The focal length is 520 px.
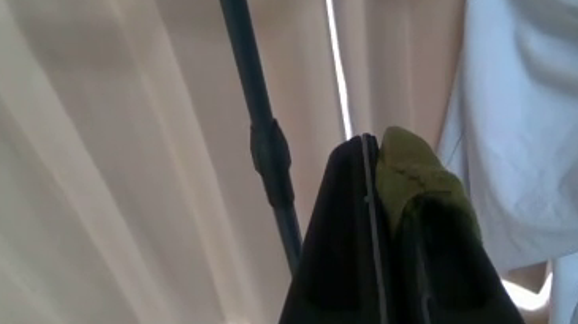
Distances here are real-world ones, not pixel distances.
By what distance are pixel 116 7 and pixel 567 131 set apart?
0.57 m

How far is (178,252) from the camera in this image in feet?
3.39

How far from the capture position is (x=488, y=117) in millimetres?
617

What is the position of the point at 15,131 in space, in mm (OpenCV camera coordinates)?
(-405, -44, 818)

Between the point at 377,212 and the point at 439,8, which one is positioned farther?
the point at 439,8

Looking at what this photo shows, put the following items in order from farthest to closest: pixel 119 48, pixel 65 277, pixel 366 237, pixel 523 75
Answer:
pixel 65 277
pixel 119 48
pixel 523 75
pixel 366 237

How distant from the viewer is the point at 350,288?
0.09 metres

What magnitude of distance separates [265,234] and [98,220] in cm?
29.3

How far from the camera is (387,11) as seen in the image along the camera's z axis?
27.65 inches

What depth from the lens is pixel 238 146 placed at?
0.83 metres

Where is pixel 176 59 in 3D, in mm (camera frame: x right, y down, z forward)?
(-147, -137, 715)

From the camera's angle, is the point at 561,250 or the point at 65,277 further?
the point at 65,277

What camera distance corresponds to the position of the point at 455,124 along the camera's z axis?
2.553ft

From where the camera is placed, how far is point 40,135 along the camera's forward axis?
0.82m

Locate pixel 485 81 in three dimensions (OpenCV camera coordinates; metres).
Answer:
(0.233, -0.096, 0.604)

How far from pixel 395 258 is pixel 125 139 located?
2.570 feet

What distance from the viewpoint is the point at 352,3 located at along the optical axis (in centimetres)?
67.9

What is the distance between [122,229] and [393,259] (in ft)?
3.06

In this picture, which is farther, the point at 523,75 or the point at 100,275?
the point at 100,275

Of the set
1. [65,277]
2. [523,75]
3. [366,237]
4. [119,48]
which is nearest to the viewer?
[366,237]

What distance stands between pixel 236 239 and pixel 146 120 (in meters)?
0.28

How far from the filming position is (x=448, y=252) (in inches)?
3.63

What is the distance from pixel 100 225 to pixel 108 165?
0.16m
